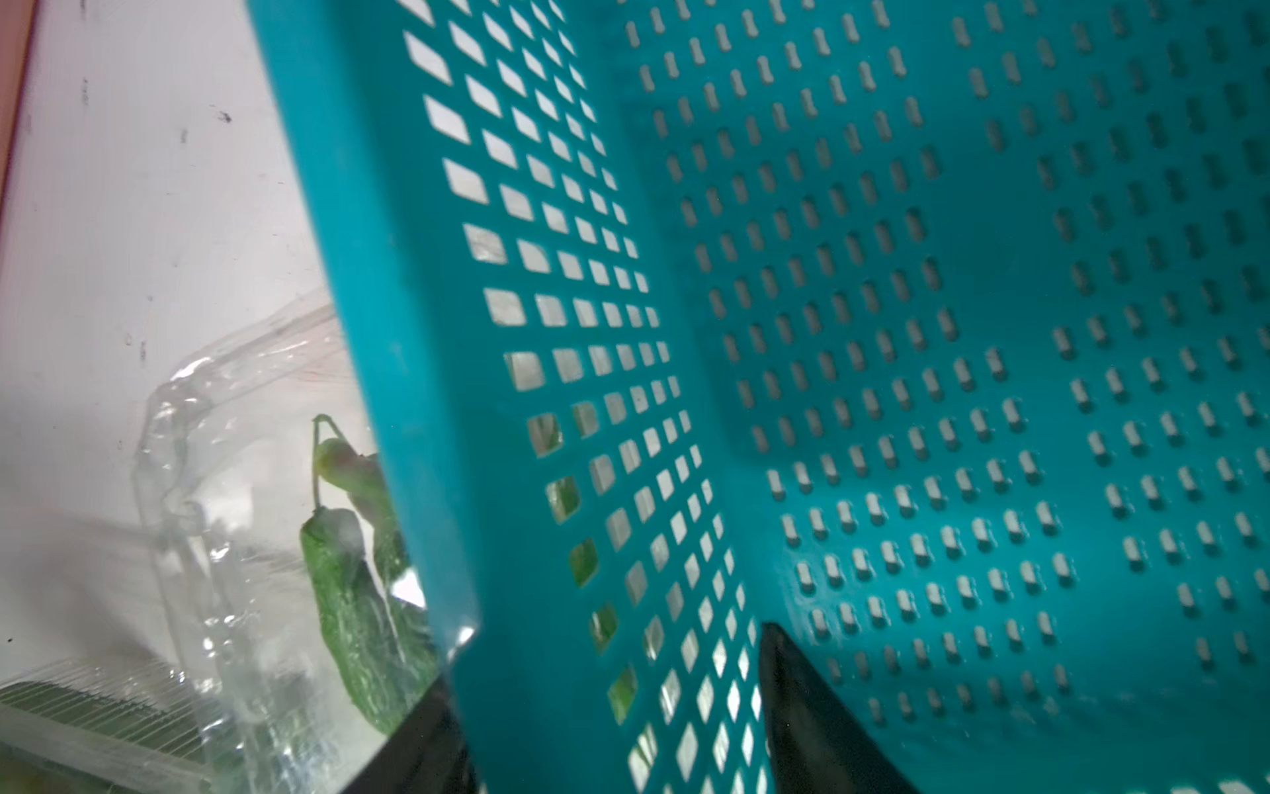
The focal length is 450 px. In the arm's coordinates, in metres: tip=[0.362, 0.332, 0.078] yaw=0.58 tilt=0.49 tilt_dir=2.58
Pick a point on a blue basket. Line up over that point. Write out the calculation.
Blue basket: at (800, 290)
Going straight down, the gripper lands at: (670, 543)
Error right in the image: about 0.042 m
Error up in the image: about 0.080 m
Image right, in the arm's axes = (cos(yaw), sin(yaw)) = (cos(0.58), sin(0.58)) = (0.836, 0.548)
Image up, in the arm's axes = (-sin(yaw), cos(yaw)) = (-0.548, 0.836)
Move = error right * image right + error up * image up = 0.042 * (0.836, 0.548) + 0.080 * (-0.548, 0.836) = (-0.009, 0.090) m
Target = tip + move = (0.362, 0.332) + (-0.009, 0.090) = (0.353, 0.422) m
Distance to move = sqrt((-0.009)^2 + 0.090^2) = 0.090 m
Lined up already (within 0.02 m)? 0.090 >= 0.02, so no
